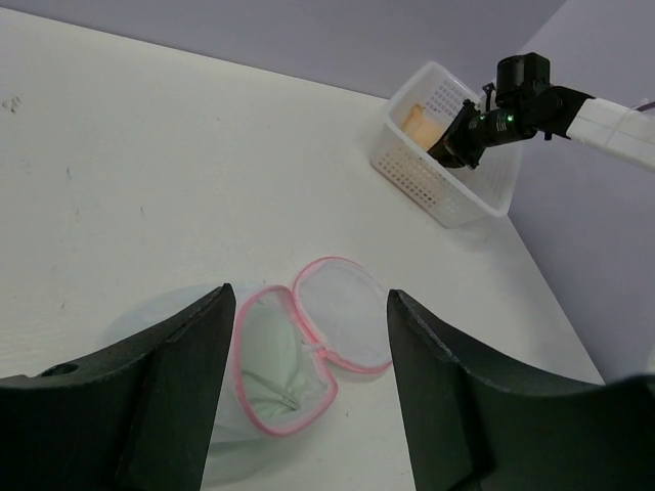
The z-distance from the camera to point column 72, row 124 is forty-eight centimetres.
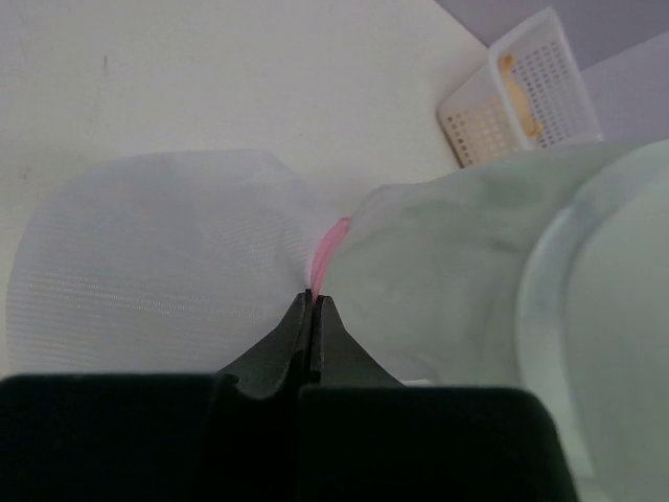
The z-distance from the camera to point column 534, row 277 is thirteen centimetres.
